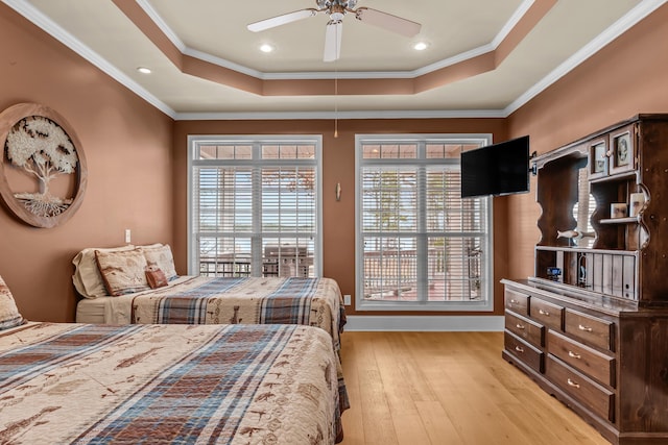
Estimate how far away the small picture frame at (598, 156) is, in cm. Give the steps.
Edge pixels: (597, 142), (598, 177)
Real size ≈ 26.1 cm
Size in the image = √((598 - 597)² + (177 - 142)²) = 35 px
Focal length ≈ 360 px
Distance = focal length × real size / size in the image = 360 × 26.1 / 35 = 268.5 cm
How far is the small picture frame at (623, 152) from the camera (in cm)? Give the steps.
Edge pixels: (621, 128), (622, 172)
Real size ≈ 28.7 cm
Size in the image = √((622 - 621)² + (172 - 128)²) = 44 px
Distance = focal length × real size / size in the image = 360 × 28.7 / 44 = 234.8 cm
